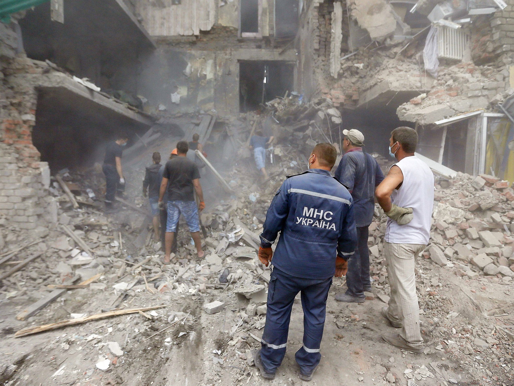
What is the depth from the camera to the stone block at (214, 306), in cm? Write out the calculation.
Edge pixels: (204, 310), (224, 303)
Actual size across the view ~ 26.1 cm
Size in the image = sqrt((224 - 204)**2 + (310 - 303)**2) = 21 px
Focal length ~ 270 px
Depth = focal length * actual size / size in the image = 270 * 26.1 / 21 = 335.6 cm
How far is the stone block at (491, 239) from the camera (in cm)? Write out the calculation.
Edge pixels: (478, 232), (501, 246)
Actual size across the view ~ 38.0 cm
Size in the image = sqrt((501 - 478)**2 + (246 - 232)**2) = 27 px
Depth = focal length * actual size / size in the image = 270 * 38.0 / 27 = 380.0 cm
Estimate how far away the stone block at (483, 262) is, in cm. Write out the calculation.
Edge pixels: (474, 265), (487, 256)
Actual size across the view ~ 21.9 cm
Size in the image = sqrt((487 - 474)**2 + (265 - 256)**2) = 16 px
Depth = focal length * actual size / size in the image = 270 * 21.9 / 16 = 369.6 cm
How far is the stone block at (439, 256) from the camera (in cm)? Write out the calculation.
Edge pixels: (430, 246), (444, 266)
Actual size across the view ~ 33.3 cm
Size in the image = sqrt((444 - 430)**2 + (266 - 246)**2) = 24 px
Depth = focal length * actual size / size in the image = 270 * 33.3 / 24 = 374.6 cm
